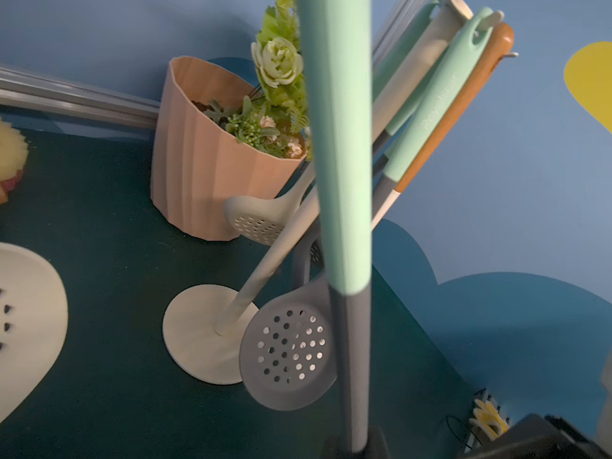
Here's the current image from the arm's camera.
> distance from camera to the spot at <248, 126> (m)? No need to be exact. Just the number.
0.42
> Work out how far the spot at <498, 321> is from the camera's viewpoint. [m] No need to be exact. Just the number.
0.64
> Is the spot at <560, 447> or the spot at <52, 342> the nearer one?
spot at <560, 447>
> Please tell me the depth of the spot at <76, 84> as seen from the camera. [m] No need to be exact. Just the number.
0.46
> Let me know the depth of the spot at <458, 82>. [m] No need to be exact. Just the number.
0.20
